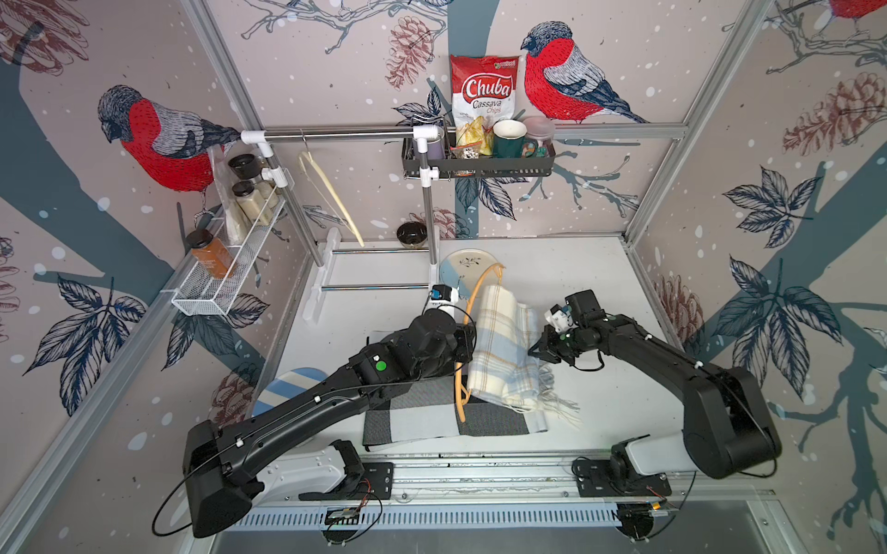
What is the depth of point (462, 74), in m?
0.774
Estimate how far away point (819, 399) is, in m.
0.636
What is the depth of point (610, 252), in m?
1.201
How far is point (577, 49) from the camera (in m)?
0.826
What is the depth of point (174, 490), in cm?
37.9
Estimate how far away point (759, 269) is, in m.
0.752
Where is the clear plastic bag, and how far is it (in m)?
(239, 231), 0.724 m
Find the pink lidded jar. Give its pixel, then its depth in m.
(541, 129), 0.858 m
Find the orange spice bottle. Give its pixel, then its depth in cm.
(214, 254), 68.0 cm
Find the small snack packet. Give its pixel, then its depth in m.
(466, 151), 0.859 m
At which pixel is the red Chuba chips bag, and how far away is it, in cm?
(483, 88), 79.8 cm
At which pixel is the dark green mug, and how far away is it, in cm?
(511, 139), 82.1 cm
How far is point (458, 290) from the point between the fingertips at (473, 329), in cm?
11.4
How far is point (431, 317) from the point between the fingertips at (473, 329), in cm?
21.4
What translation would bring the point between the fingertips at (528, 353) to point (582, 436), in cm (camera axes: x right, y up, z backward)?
11.9, -18.5, 5.4
